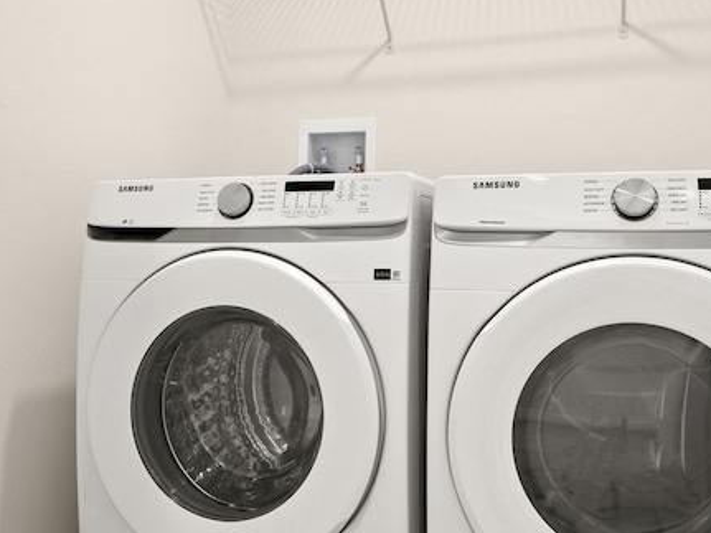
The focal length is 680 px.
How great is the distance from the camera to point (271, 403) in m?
1.29

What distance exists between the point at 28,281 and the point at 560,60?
1.43 metres

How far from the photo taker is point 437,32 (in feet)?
6.44

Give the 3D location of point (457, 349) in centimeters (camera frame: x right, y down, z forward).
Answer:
(16, 13, 109)

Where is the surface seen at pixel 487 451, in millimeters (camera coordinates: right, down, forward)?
(205, 286, 1055)

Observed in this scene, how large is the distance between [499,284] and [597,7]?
1.14 m

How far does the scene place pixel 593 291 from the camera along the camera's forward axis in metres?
1.01

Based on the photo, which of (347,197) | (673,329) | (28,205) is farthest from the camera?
(28,205)

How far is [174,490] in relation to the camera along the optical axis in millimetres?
1223

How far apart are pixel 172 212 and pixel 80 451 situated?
0.47 metres

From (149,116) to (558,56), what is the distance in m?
1.11

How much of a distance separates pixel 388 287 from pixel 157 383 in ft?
1.54

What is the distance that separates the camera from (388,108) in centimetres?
200

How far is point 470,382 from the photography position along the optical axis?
1.06m

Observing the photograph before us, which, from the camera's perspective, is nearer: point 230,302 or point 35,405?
point 230,302

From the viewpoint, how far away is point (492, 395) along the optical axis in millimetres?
1055

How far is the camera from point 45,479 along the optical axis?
1.44 meters

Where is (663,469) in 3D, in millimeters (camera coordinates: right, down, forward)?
(474, 312, 1033)

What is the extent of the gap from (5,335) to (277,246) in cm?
59

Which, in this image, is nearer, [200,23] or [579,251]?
[579,251]

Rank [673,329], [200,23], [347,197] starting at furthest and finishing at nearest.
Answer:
1. [200,23]
2. [347,197]
3. [673,329]

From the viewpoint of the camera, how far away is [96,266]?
4.20 ft

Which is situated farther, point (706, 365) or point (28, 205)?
point (28, 205)
